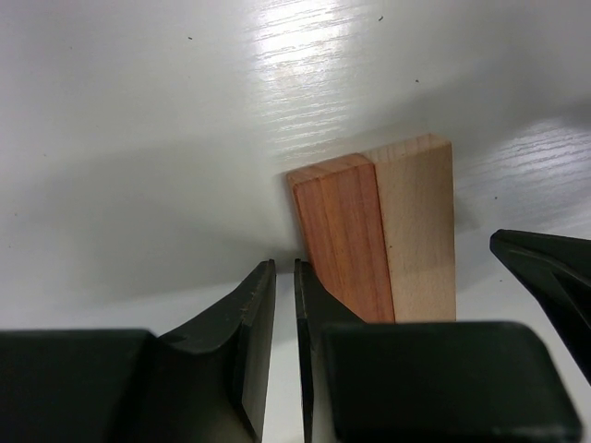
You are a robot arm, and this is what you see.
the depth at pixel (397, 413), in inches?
Roughly 1.2 inches from the viewpoint.
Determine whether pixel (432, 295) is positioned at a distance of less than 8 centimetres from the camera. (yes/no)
no
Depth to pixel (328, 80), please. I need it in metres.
It's roughly 0.124 metres from the lens.
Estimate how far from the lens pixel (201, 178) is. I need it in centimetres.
Approximately 12.9 centimetres.
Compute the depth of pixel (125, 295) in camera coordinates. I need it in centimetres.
About 14.3 centimetres from the camera.
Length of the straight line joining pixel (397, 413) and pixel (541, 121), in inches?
approx 6.3 inches
